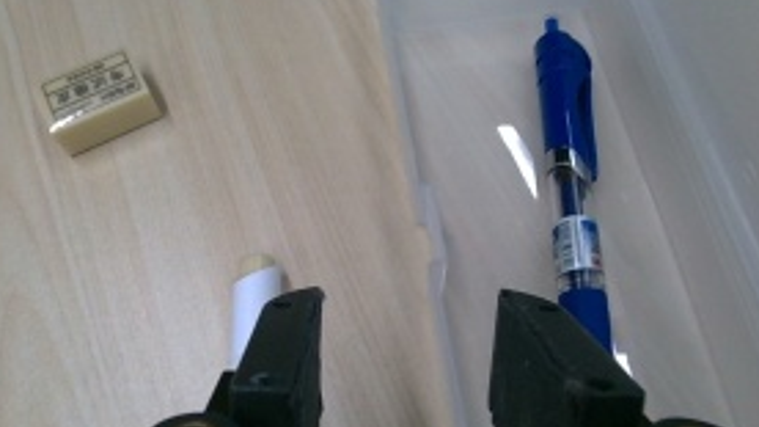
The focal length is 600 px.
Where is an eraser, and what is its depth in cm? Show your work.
Position in the image: (100, 103)
Endpoints: (50, 122), (143, 82)
Span in pixels = sqrt((143 - 50)^2 + (122 - 82)^2) = 101 px
True span ≈ 3.0 cm
Depth = focal length * true span / span in pixels = 600 * 3.0 / 101 = 17.8 cm
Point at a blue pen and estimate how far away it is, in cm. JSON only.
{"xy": [562, 56], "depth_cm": 17.7}
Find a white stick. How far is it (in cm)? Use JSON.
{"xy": [257, 285], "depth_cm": 15.4}
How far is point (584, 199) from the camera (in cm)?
16.0
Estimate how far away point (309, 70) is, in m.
0.196
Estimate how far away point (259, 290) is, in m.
0.153
